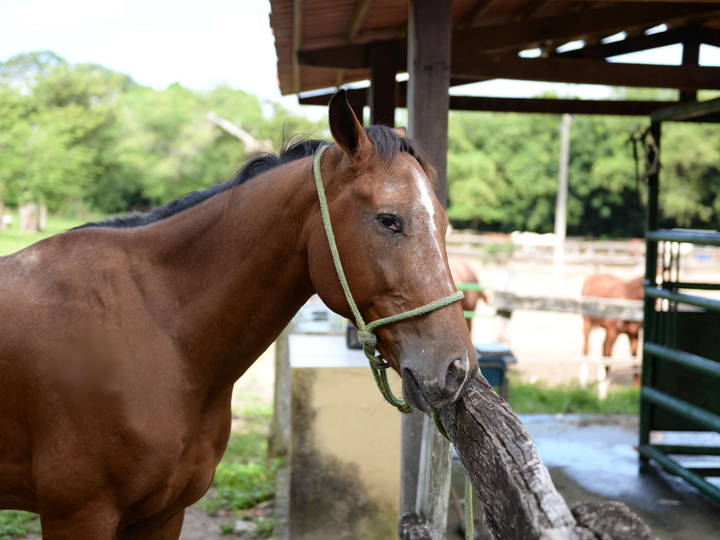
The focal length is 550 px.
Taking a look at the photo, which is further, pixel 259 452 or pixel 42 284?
pixel 259 452

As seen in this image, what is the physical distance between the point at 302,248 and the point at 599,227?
3313cm

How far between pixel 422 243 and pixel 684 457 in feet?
15.0

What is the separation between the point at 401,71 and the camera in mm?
4580

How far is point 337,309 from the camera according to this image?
1645 millimetres

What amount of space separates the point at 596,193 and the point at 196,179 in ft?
72.0

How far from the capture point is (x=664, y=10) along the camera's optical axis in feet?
13.1

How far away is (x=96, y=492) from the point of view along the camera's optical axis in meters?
1.63

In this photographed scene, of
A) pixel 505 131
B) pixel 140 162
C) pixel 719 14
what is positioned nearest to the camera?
pixel 719 14

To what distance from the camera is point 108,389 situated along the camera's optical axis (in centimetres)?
166

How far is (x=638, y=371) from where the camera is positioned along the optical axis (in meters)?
8.34

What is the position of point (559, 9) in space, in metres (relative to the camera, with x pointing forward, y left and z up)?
(4.10, -1.46, 1.92)

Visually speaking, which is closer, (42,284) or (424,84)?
(42,284)

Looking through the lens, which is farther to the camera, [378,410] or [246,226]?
[378,410]

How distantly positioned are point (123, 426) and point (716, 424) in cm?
372

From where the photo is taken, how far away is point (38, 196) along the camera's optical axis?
17.3 m

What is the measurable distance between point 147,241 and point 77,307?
31 cm

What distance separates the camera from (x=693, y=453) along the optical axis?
4491 mm

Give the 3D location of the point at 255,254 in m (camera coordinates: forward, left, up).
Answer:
(1.76, 0.34, 0.05)

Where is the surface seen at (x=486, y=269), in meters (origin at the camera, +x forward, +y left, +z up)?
(21.89, -4.98, 0.02)

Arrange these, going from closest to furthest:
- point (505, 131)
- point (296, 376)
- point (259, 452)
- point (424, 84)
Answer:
point (424, 84)
point (296, 376)
point (259, 452)
point (505, 131)

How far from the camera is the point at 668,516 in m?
3.70

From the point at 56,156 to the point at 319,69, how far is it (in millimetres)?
16436
